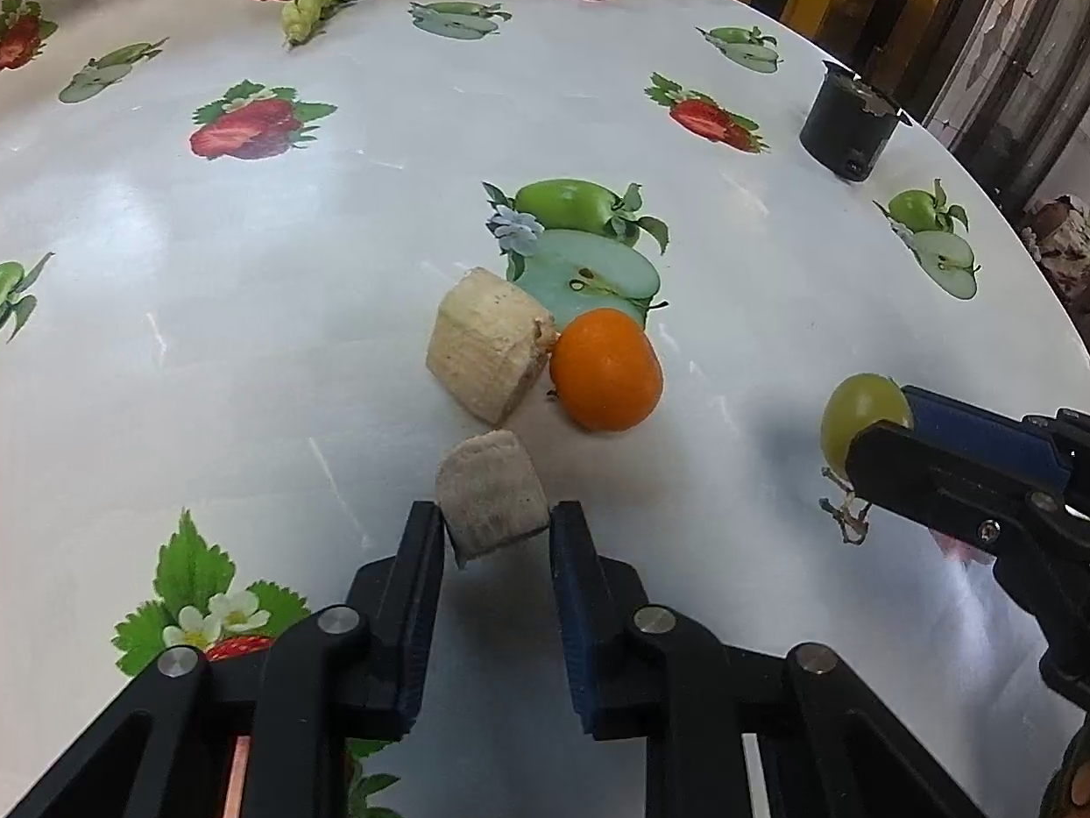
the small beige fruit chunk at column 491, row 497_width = 0.023 m
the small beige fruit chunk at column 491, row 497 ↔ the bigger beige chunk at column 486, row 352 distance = 0.038 m
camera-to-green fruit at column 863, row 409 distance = 0.108 m
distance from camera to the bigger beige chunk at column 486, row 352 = 0.136 m
